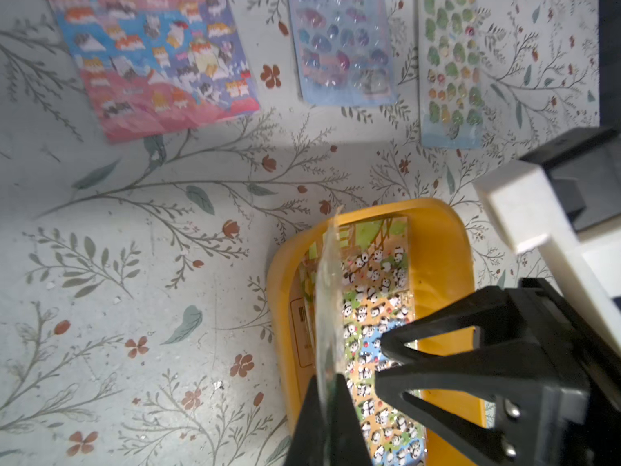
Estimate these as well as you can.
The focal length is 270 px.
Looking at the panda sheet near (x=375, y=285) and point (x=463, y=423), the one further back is the panda sheet near (x=375, y=285).
